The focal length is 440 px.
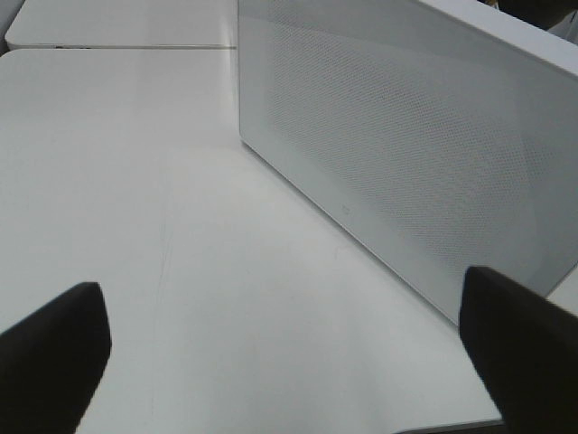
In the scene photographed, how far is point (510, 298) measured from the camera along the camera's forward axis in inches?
3.90

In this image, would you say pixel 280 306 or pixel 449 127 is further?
pixel 280 306

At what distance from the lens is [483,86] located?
10.86 inches

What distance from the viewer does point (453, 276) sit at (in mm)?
372

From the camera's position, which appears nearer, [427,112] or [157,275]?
[427,112]

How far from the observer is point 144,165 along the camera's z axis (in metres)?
0.523

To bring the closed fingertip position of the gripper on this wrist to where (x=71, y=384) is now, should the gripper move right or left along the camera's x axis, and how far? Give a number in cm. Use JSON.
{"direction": "left", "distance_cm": 4.9}

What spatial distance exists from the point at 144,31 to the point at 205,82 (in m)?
0.179

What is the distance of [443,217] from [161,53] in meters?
0.518

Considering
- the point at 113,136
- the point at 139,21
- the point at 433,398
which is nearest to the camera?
the point at 433,398

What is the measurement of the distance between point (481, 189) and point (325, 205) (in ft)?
0.621

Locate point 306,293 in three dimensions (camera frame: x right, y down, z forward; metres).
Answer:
(0.018, 0.090, 0.419)

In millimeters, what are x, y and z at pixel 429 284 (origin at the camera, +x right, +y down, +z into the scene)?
(128, 79, 404)

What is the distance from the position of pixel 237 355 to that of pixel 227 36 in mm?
535

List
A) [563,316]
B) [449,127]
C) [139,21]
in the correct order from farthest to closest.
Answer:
[139,21], [449,127], [563,316]

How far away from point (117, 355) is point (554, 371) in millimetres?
358

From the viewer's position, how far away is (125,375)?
0.361 metres

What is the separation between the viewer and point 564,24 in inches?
19.88

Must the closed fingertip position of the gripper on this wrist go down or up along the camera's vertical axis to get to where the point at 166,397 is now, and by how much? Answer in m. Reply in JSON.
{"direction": "down", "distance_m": 0.124}

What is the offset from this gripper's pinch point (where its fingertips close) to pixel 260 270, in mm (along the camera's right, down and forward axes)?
(-26, 40, 313)

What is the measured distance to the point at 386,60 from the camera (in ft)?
1.061

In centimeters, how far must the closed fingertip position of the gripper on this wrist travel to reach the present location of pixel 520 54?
21.5

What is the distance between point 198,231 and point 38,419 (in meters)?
0.375

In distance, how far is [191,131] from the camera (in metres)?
0.568

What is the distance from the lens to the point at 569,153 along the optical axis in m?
0.254

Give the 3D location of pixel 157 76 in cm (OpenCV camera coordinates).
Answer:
(-18.8, -17.5, 64.8)

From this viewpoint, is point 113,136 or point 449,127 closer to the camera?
point 449,127
